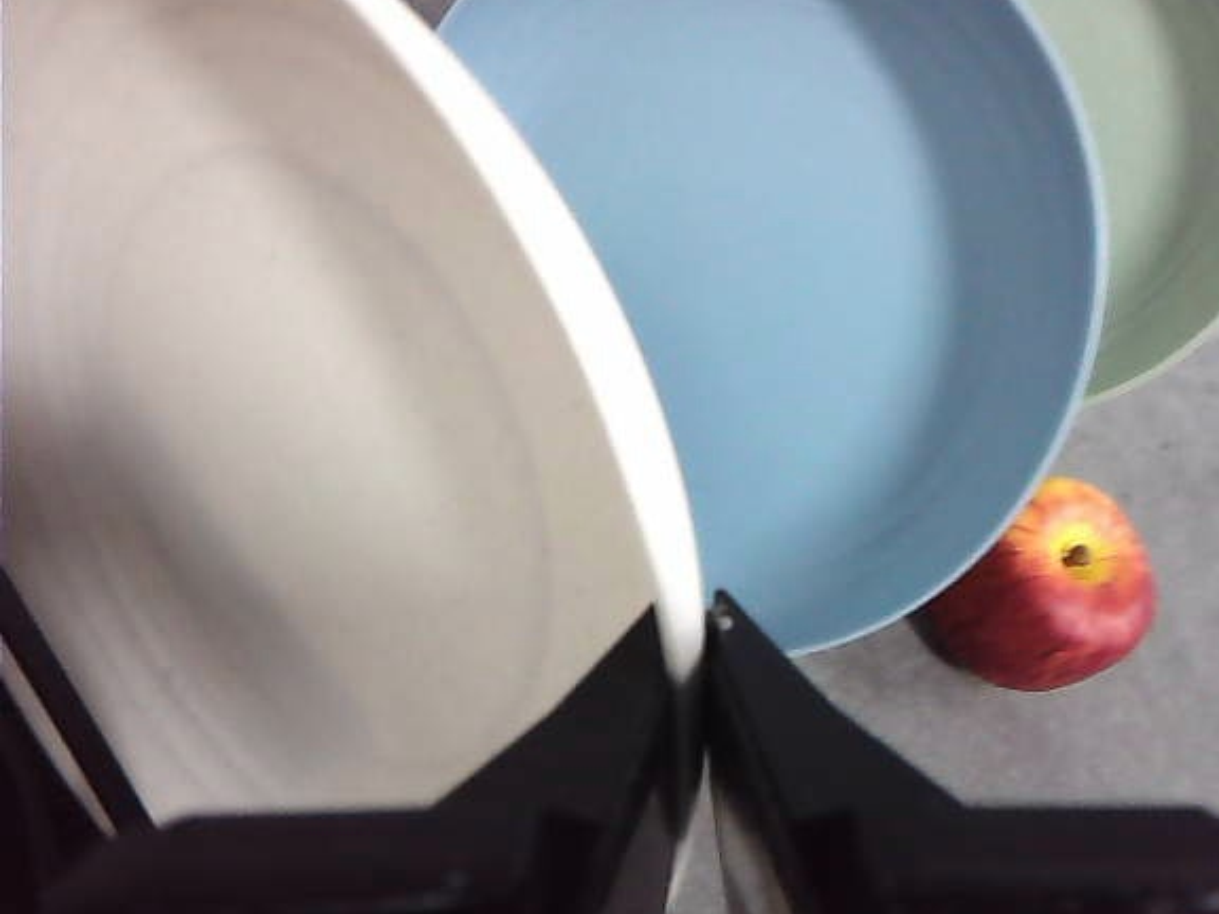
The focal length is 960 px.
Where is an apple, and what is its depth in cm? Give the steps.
Location: (1054, 604)
Edge pixels: (982, 678), (1129, 522)
Apparent size = √((1129 - 982)² + (678 - 522)²) = 214 px
True size ≈ 7.4 cm
Distance from the camera = focal length · true size / apparent size = 960 · 7.4 / 214 = 33.2 cm
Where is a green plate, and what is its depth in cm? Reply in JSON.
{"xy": [1173, 22], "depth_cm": 32.5}
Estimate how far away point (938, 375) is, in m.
0.240
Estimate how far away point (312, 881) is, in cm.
5.3
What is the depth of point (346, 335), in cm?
14.7
